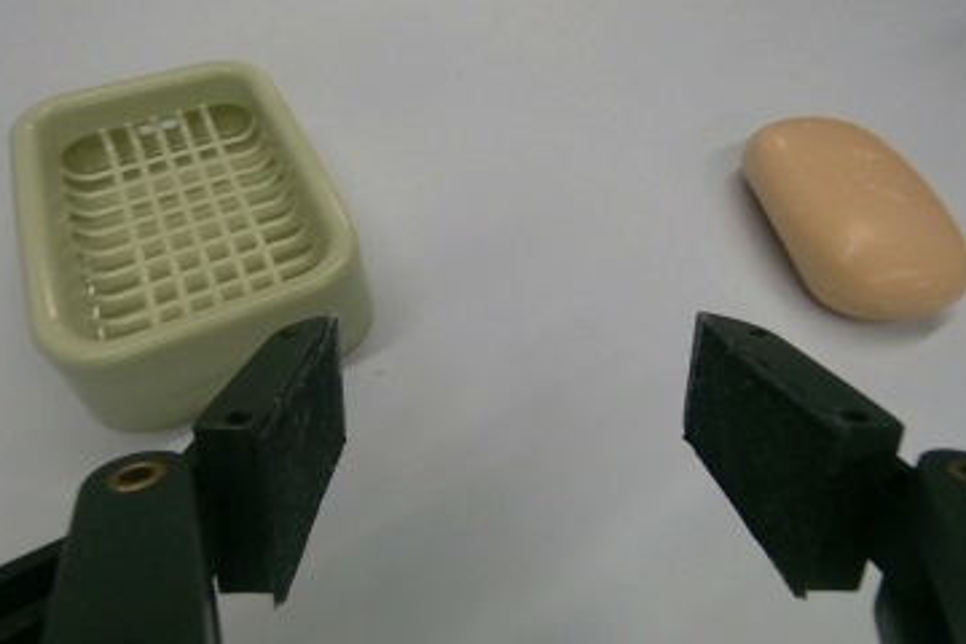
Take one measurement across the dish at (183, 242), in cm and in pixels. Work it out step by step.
Real span ≈ 8.4 cm
Opposite edges: (25, 282), (342, 208)
Apparent span = sqrt((342 - 25)^2 + (282 - 208)^2) = 326 px
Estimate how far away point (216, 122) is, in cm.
21.7
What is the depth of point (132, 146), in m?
0.208
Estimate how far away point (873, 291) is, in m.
0.179
